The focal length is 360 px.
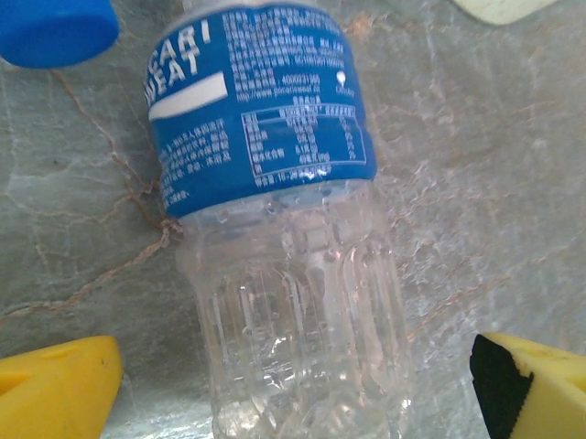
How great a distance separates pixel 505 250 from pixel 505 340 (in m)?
0.19

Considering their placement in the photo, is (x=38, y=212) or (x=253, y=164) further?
(x=38, y=212)

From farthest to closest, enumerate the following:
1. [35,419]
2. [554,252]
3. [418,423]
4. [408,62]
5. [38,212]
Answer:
1. [554,252]
2. [408,62]
3. [418,423]
4. [38,212]
5. [35,419]

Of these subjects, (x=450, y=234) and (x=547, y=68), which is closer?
(x=450, y=234)

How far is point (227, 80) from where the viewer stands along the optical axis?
83 millimetres

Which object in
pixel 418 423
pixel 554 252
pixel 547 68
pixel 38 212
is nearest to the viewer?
pixel 38 212

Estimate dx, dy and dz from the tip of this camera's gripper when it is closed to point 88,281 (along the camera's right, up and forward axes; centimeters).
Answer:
(-6.3, 1.6, 1.7)

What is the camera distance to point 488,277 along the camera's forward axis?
23.3 centimetres

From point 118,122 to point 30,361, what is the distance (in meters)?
0.08

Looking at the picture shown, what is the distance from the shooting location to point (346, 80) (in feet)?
0.31

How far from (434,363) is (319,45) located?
0.17 meters

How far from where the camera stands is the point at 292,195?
0.09 metres

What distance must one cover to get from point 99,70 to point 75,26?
0.04 metres

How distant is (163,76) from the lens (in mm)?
90

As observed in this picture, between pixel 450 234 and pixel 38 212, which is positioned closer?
pixel 38 212

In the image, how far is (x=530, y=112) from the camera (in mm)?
297

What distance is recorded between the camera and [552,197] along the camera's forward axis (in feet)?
0.98

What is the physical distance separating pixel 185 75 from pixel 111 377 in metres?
0.08

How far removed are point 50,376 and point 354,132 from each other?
87mm

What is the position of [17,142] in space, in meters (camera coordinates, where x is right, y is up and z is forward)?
(-0.080, 0.023, 0.105)

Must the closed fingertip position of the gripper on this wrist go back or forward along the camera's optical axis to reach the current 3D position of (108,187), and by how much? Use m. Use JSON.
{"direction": "forward", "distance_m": 0.023}

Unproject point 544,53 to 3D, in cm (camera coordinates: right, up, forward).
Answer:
(23.4, 15.3, 32.6)

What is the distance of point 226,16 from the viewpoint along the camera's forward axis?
8.3 centimetres

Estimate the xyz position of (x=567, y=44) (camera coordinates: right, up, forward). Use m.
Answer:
(0.281, 0.177, 0.360)

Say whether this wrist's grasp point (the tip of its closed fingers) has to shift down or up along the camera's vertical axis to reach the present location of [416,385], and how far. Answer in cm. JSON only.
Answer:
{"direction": "down", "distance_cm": 5.0}

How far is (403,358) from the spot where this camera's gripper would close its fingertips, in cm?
11.0

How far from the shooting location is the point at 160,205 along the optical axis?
12.5 centimetres
